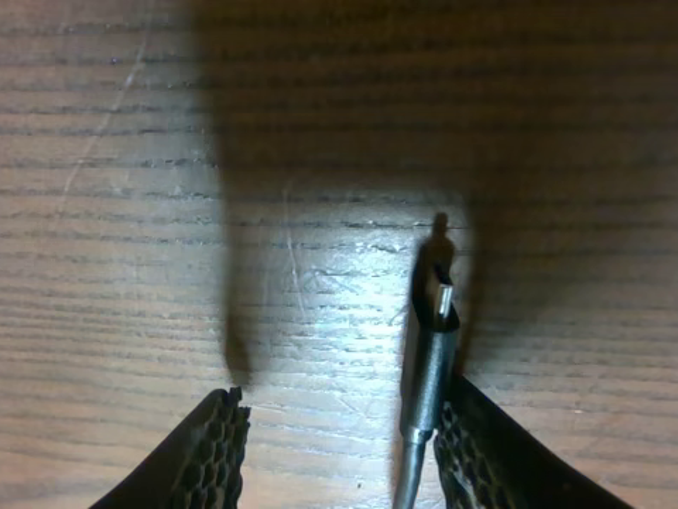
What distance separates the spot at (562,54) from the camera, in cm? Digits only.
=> 5.7
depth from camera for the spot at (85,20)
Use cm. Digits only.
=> 5.7
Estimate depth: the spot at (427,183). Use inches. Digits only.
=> 2.7
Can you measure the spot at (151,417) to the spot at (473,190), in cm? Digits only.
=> 9.3
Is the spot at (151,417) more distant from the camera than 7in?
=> no
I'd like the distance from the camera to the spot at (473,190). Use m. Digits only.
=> 0.069
